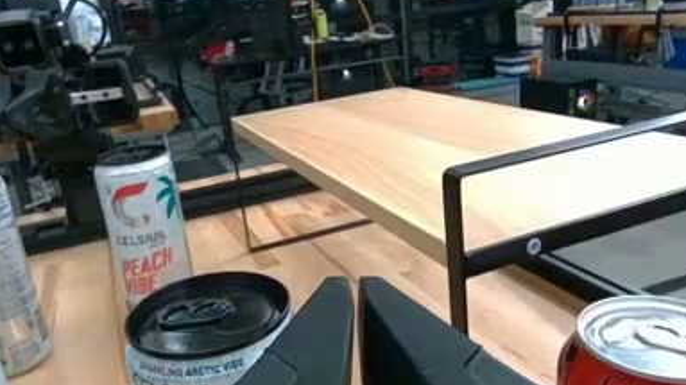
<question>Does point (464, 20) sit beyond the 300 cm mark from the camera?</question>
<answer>Yes</answer>
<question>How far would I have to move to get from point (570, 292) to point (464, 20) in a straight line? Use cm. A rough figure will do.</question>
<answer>420 cm</answer>
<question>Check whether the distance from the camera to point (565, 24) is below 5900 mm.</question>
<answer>Yes</answer>
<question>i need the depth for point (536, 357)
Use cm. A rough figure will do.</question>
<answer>39 cm</answer>
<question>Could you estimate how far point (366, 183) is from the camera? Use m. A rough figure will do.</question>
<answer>0.31 m</answer>
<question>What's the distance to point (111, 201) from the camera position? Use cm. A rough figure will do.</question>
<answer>41 cm</answer>
